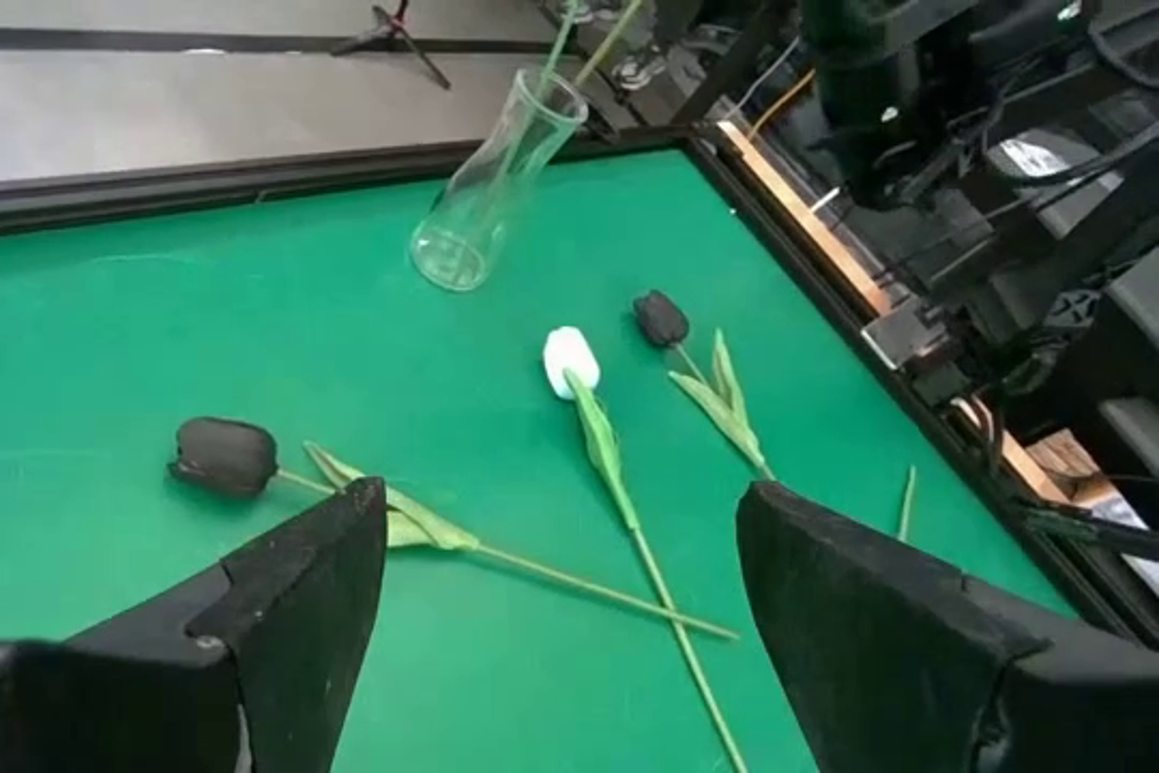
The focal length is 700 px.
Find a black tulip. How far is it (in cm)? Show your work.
Position in the image: (226, 449)
Opposite edges: (179, 442), (276, 470)
Apparent span = √((276 - 179)² + (470 - 442)²) = 101 px
Actual span ≈ 4.5 cm
Distance from the camera = focal length · actual span / apparent span = 700 · 4.5 / 101 = 31.2 cm
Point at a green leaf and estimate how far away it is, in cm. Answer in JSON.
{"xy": [417, 527], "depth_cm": 36.5}
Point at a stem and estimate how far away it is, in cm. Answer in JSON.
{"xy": [511, 559], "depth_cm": 39.2}
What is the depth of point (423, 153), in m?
0.536
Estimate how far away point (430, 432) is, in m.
0.416
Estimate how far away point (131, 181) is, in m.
0.395
